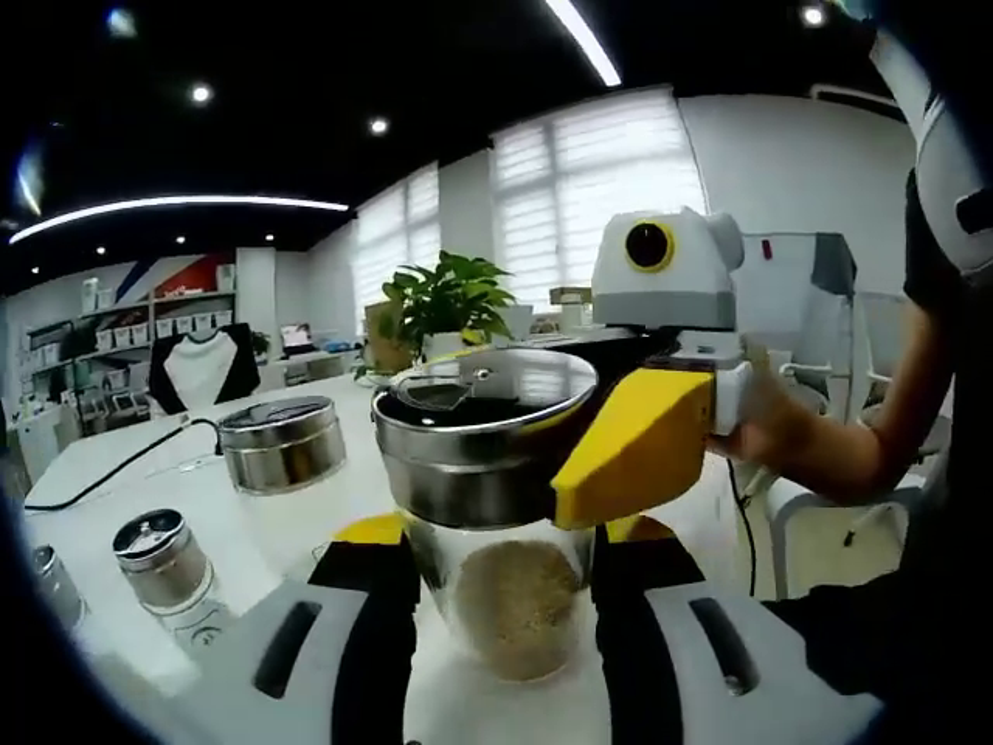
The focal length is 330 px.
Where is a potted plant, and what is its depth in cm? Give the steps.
Position in the image: (450, 303)
Endpoints: (380, 322), (497, 287)
Size in the image = √((497 - 380)² + (322 - 287)²) = 122 px
Actual size ≈ 33.0 cm
Distance = focal length × actual size / size in the image = 330 × 33.0 / 122 = 89.3 cm
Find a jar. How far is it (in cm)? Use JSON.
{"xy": [525, 578], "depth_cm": 7.4}
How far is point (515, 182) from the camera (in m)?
2.46
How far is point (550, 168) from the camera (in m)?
2.28
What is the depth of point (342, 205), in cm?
331.3
